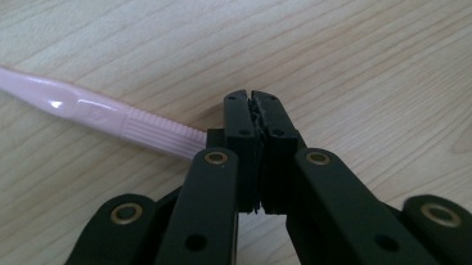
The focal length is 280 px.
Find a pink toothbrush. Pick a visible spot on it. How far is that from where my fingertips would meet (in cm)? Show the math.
Where the fingertips would meet: pixel (246, 115), depth ≈ 11.2 cm
Pink toothbrush: pixel (64, 100), depth ≈ 10.1 cm
Forward = object depth - fingertip depth = 10.1 - 11.2 = -1.1 cm
Right of the fingertips ≈ -6.7 cm
Down from the fingertips ≈ -0.6 cm
Total distance = √(forward² + right² + down²) = √((-1.1)² + (-6.7)² + (-0.6)²) = 6.8 cm
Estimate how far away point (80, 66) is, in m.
0.101
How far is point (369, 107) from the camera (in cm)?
12.7
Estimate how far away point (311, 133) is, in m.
0.123
